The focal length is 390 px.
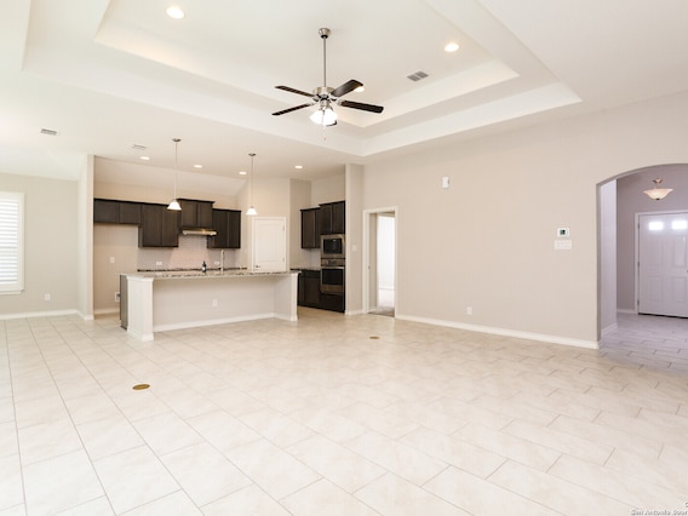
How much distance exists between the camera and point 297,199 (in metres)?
9.37

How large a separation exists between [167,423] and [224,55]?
3815 millimetres

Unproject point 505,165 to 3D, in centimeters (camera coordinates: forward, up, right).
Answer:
(571, 136, 237)

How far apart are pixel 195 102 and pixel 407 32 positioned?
2.69 m

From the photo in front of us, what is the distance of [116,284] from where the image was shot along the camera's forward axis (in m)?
8.16

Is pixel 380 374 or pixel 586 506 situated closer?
pixel 586 506

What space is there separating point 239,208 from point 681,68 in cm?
841

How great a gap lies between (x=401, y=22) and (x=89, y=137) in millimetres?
4793

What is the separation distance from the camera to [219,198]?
9.70 metres

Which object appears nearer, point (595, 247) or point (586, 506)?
point (586, 506)

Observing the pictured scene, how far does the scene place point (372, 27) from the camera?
3841mm

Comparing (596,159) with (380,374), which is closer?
(380,374)

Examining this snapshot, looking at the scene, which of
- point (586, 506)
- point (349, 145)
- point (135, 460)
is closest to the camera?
point (586, 506)

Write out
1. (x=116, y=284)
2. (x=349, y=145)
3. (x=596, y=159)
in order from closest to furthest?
(x=596, y=159)
(x=349, y=145)
(x=116, y=284)

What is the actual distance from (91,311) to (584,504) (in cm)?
769

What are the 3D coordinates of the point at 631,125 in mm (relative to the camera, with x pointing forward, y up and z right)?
(4635, 1581, 3431)

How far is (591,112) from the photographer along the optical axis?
4.90 m

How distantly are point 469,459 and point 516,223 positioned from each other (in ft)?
13.5

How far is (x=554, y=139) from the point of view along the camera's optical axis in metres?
5.25

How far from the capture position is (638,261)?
7.83 metres

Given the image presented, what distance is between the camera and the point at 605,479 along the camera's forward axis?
207cm

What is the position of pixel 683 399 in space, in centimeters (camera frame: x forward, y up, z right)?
(321, -117, 281)

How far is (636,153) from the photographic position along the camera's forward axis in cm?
461
